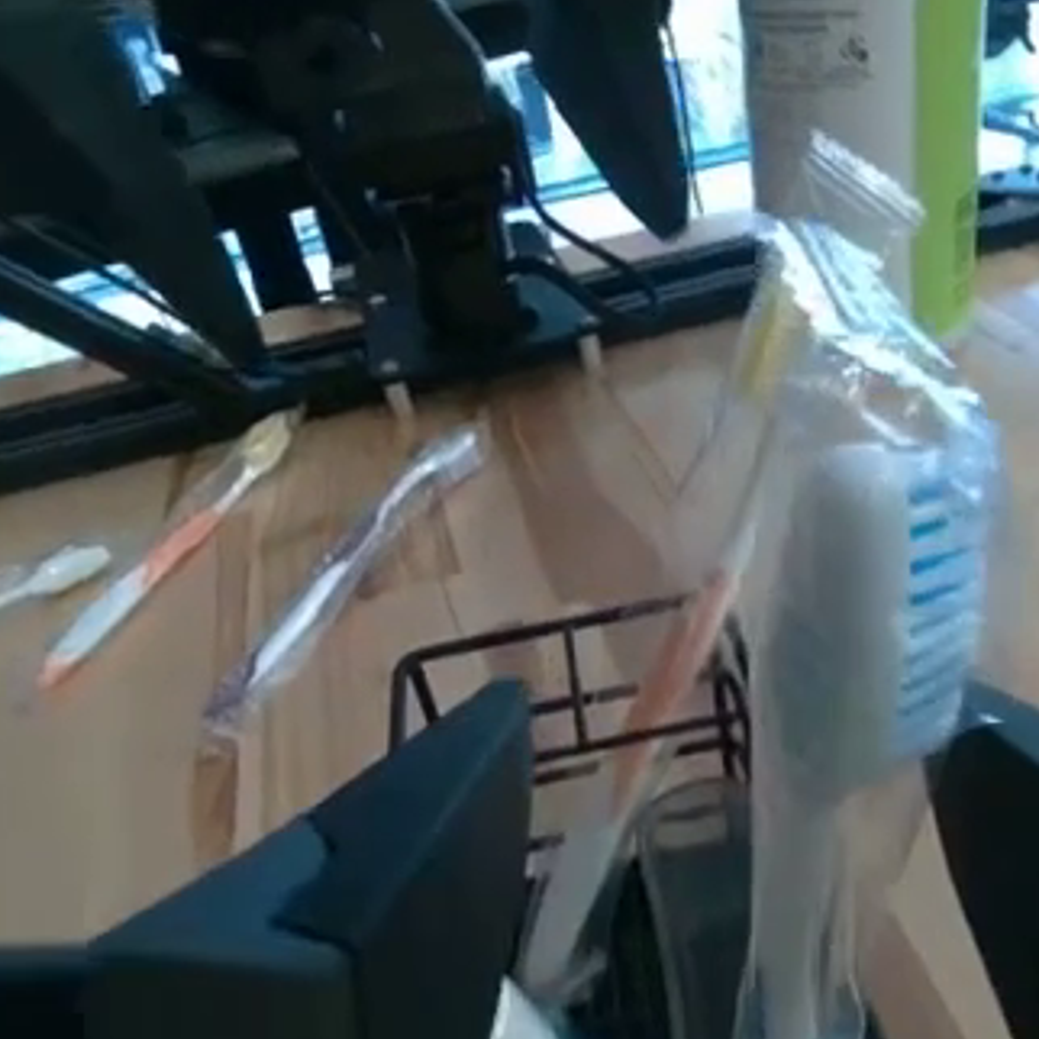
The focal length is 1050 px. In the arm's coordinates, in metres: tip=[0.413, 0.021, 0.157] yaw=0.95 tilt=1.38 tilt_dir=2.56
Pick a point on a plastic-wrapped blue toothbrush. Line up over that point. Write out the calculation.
Plastic-wrapped blue toothbrush: pixel (866, 601)
Where the gripper would land: below the picture
Offset right in the picture ≈ 0.013 m
Offset up in the picture ≈ -0.006 m, after correcting for the viewing angle (in raw pixels, the point is above the landing spot)
Picture right, in the arm's axes = (cos(yaw), sin(yaw)) = (cos(0.95), sin(0.95)) = (0.582, 0.813)
Picture up, in the arm's axes = (-sin(yaw), cos(yaw)) = (-0.813, 0.582)
Move = offset right × picture right + offset up × picture up = 0.013 × (0.582, 0.813) + (-0.006) × (-0.813, 0.582) = (0.012, 0.007) m
Target = tip + move = (0.413, 0.021) + (0.012, 0.007) = (0.425, 0.028) m
Distance to move = √(0.012² + 0.007²) = 0.014 m
Lined up already (within 0.02 m)? 0.014 < 0.02, so yes
